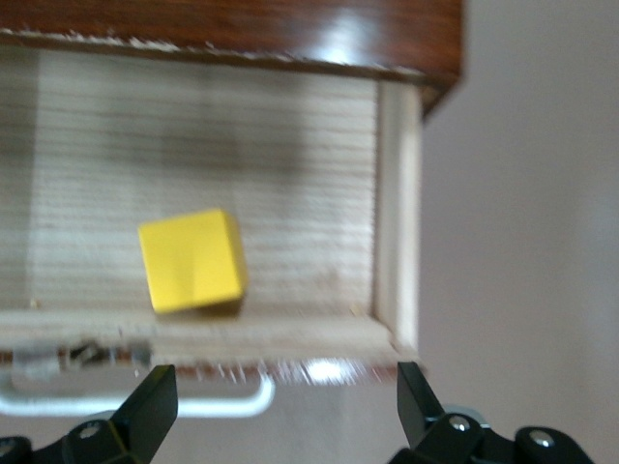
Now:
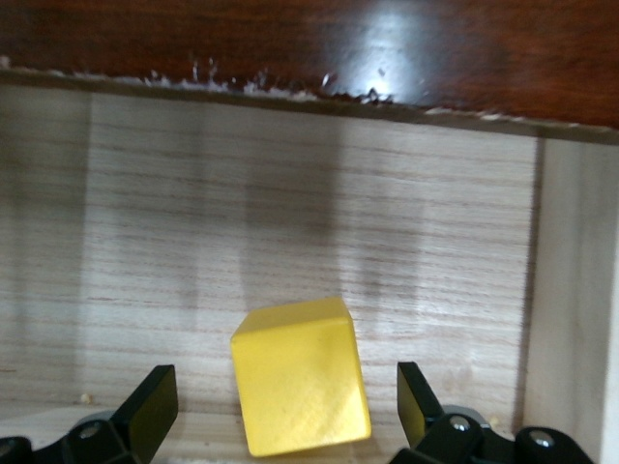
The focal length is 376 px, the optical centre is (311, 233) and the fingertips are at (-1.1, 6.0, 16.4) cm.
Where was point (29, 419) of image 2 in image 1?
out of view
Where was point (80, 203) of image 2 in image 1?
[30, 151]
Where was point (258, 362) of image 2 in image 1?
[158, 243]
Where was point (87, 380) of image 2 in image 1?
[35, 290]
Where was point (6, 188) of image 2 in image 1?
out of view
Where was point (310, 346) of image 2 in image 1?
[195, 231]
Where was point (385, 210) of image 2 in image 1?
[266, 152]
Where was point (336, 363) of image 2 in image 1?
[214, 243]
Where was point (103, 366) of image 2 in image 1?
[48, 279]
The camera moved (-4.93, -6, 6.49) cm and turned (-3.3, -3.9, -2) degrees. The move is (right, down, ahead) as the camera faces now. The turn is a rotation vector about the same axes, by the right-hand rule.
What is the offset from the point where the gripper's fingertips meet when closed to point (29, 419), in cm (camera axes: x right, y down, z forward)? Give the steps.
In image 1: out of view, so can't triangulate
Depth ≈ 19.1 cm
Right of the camera ≈ -14.5 cm
Down from the camera ≈ 9.6 cm
From the fingertips = (right, down, depth) - fingertips = (-14.5, 9.6, 19.1) - (-1.1, 6.0, 16.4) = (-13.4, 3.6, 2.7) cm
Would the fingertips close on that exact spot? no
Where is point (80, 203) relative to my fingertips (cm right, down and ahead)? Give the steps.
In image 1: (30, 151)
Lens distortion: small
With the camera's turn undone = (30, 151) rotated by (3.3, 3.9, 2) degrees = (68, 123)
Parallax in y = 123 - 203 = -80 px
Pixels from centre = 123 - 233 = -110 px
Depth = (focal length × move down - pixels from centre × move ahead) / parallax = (376 × (-6) - (-110) × 6.49) / (-80) = (-2256 - (-713.9)) / (-80) = -1542.1 / (-80) = 19.3 cm
Right of the camera ≈ -12.0 cm
Down from the camera ≈ -1.6 cm
From the fingertips = (right, down, depth) - fingertips = (-12.0, -1.6, 19.3) - (-1.1, 6.0, 16.4) = (-10.9, -7.6, 2.9) cm
Would the fingertips close on that exact spot? no
